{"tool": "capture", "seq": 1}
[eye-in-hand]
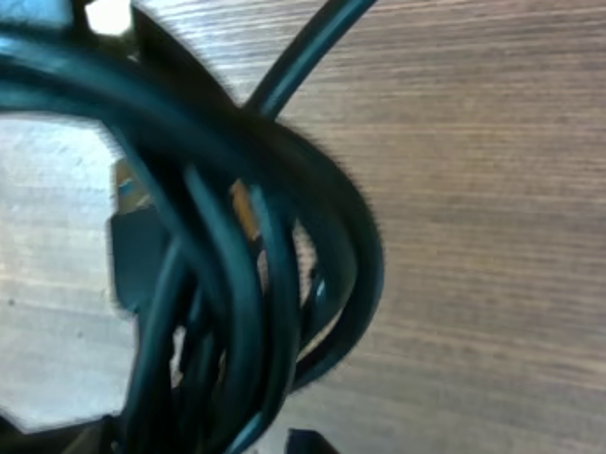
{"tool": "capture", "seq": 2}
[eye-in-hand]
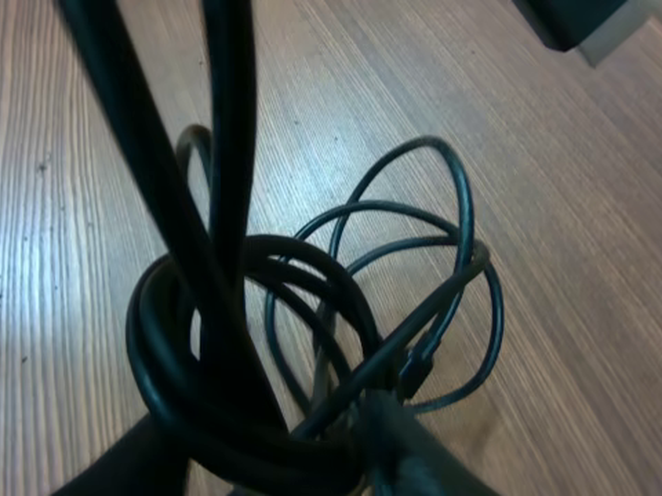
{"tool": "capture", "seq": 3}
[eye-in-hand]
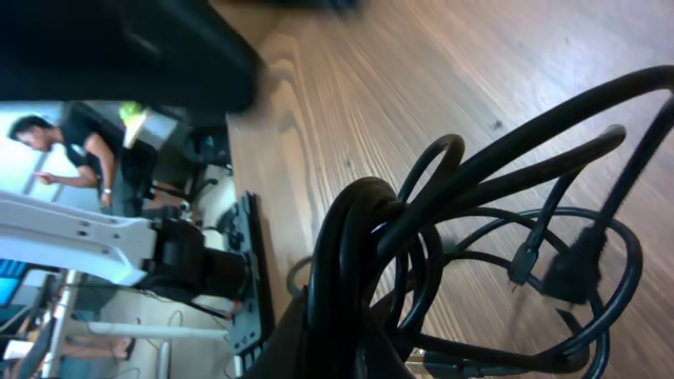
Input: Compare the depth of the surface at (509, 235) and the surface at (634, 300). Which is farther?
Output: the surface at (509, 235)
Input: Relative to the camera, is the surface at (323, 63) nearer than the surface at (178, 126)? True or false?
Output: true
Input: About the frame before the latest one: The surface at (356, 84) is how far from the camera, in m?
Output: 0.395 m
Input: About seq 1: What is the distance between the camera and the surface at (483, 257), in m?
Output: 0.208 m
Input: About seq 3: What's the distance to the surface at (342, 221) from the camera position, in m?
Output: 0.093 m
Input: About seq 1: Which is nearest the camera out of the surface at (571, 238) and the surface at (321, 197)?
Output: the surface at (321, 197)
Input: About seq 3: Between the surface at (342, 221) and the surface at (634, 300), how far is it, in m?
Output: 0.229 m
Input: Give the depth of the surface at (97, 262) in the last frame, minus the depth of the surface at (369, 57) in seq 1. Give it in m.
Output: 0.123 m
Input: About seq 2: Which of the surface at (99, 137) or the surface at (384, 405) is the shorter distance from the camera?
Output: the surface at (384, 405)
